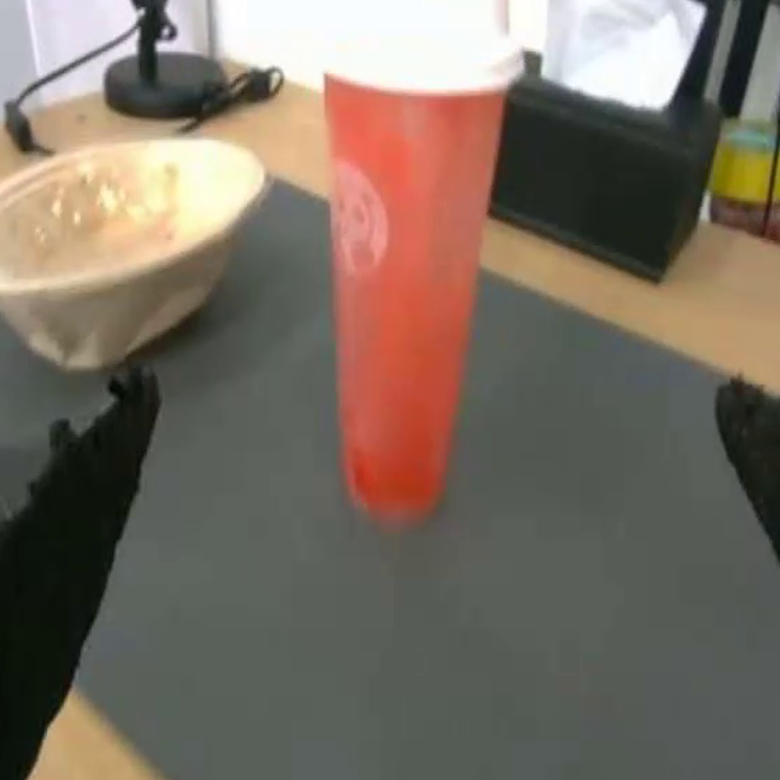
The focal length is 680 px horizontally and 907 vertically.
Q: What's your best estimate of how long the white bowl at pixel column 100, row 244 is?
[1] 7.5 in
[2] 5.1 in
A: 1
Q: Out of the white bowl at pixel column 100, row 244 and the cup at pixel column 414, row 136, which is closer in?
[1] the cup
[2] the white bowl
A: 1
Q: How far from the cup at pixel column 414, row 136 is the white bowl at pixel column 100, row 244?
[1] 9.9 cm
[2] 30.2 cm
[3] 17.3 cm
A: 2
